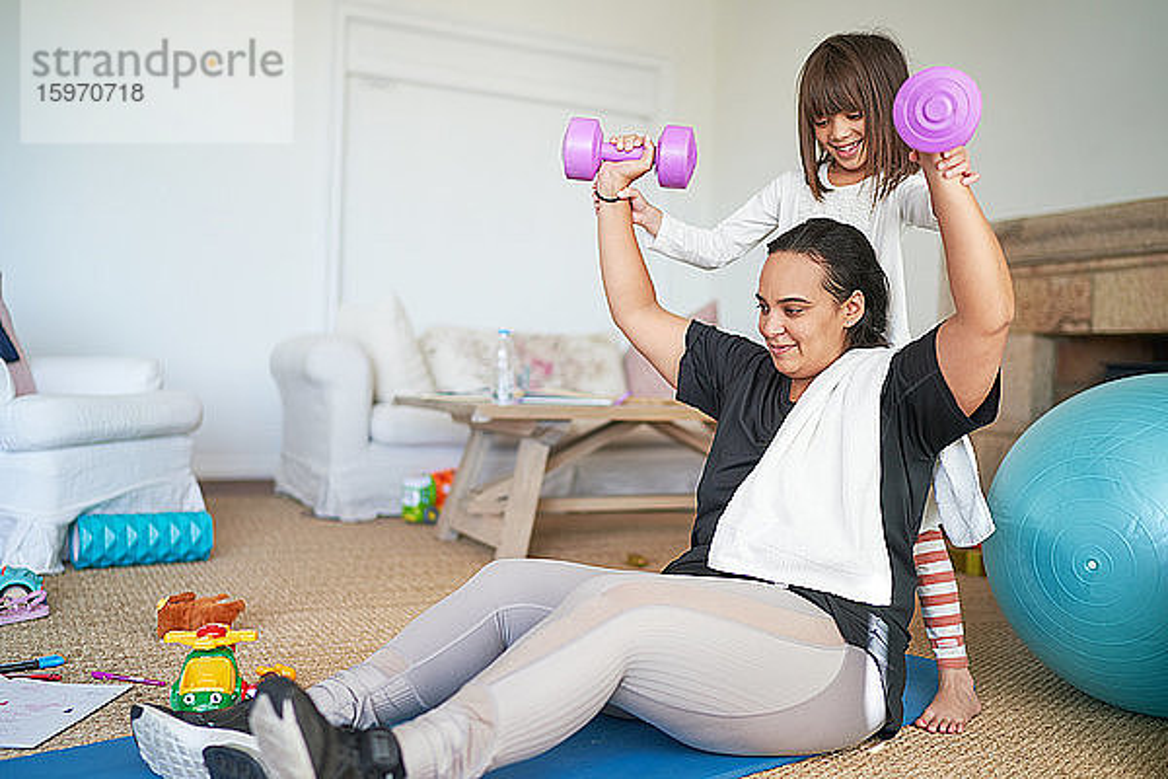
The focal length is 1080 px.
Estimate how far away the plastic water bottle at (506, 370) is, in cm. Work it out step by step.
Opposite edges: (505, 328), (505, 403)
Real span ~ 23.0 cm
Span in the image = 403 - 328 = 75 px
Depth = focal length * real span / span in the image = 1080 * 23.0 / 75 = 331.2 cm
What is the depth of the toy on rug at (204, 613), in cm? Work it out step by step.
Opposite edges: (156, 618), (244, 602)
Real span ~ 17.9 cm
Span in the image = sqrt((244 - 156)**2 + (618 - 602)**2) = 89 px
Depth = focal length * real span / span in the image = 1080 * 17.9 / 89 = 217.2 cm
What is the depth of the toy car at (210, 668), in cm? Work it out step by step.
Opposite edges: (163, 637), (258, 637)
Real span ~ 14.4 cm
Span in the image = 258 - 163 = 95 px
Depth = focal length * real span / span in the image = 1080 * 14.4 / 95 = 163.7 cm
